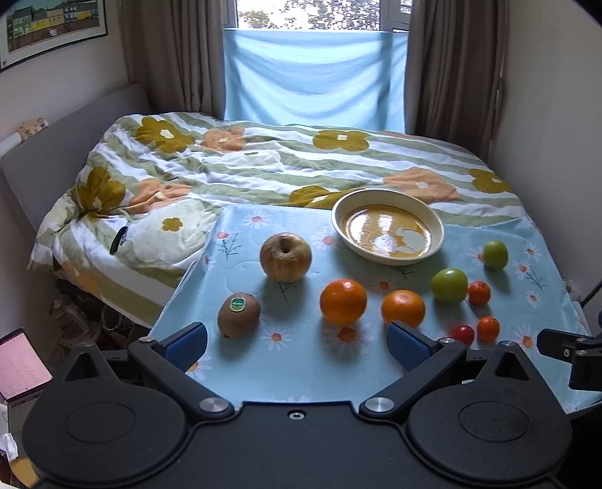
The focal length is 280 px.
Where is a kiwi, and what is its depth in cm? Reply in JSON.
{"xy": [238, 315], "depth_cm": 33.4}
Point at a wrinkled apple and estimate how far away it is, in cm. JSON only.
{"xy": [285, 257], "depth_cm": 37.3}
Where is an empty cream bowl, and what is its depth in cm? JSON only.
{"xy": [388, 227], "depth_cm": 48.7}
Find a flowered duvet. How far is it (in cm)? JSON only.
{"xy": [263, 162], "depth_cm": 109.3}
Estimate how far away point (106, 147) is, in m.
0.956
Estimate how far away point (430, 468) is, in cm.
4.0
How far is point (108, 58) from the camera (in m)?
1.030
